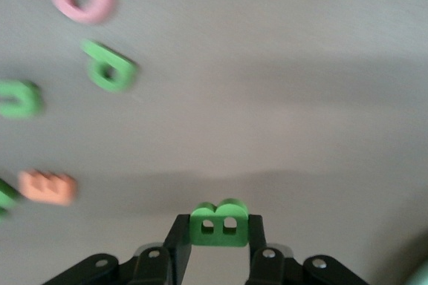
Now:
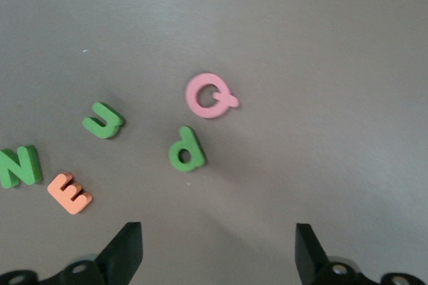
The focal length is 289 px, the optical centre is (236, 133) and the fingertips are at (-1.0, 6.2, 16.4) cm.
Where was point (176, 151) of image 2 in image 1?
[98, 73]
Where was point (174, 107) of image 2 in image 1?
[60, 32]
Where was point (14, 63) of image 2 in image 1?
out of view
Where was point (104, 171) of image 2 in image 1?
[58, 144]
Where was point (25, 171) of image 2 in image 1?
out of view
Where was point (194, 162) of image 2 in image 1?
[124, 72]
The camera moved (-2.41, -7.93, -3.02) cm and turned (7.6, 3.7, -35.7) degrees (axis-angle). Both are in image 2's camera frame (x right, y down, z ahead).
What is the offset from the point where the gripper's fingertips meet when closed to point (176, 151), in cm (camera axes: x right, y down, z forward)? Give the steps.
Match in image 1: (98, 73)
Lens distortion: small
Without the rotation = (98, 73) rotated by (-7.6, -3.7, 35.7) degrees = (131, 35)
Parallax in y = 35 - 151 = -116 px
Pixels from centre = 35 - 133 = -98 px
Depth = (focal length * move down - pixels from centre * move ahead) / parallax = (289 * (-7.93) - (-98) * (-3.02)) / (-116) = (-2291.77 - 295.96) / (-116) = -2587.73 / (-116) = 22.3 cm
Right of the camera = (x - centre x) * depth / focal length = (176 - 236) * 22.3 / 289 = -4.6 cm
Down from the camera = (y - centre y) * depth / focal length = (151 - 133) * 22.3 / 289 = 1.4 cm
Offset = (right, down, depth) - fingertips = (-4.6, 1.4, 22.3) - (-1.0, 6.2, 16.4) = (-3.6, -4.8, 5.9) cm
Between the fingers? no
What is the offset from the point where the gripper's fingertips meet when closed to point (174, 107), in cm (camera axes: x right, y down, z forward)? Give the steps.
Match in image 1: (60, 32)
Lens distortion: small
Without the rotation = (60, 32) rotated by (-7.6, -3.7, 35.7) degrees = (126, -17)
Parallax in y = -17 - 107 = -124 px
Pixels from centre = -17 - 133 = -150 px
Depth = (focal length * move down - pixels from centre * move ahead) / parallax = (289 * (-7.93) - (-150) * (-3.02)) / (-124) = (-2291.77 - 453) / (-124) = -2744.77 / (-124) = 22.1 cm
Right of the camera = (x - centre x) * depth / focal length = (174 - 236) * 22.1 / 289 = -4.7 cm
Down from the camera = (y - centre y) * depth / focal length = (107 - 133) * 22.1 / 289 = -2.0 cm
Offset = (right, down, depth) - fingertips = (-4.7, -2.0, 22.1) - (-1.0, 6.2, 16.4) = (-3.7, -8.2, 5.7) cm
Between the fingers? no
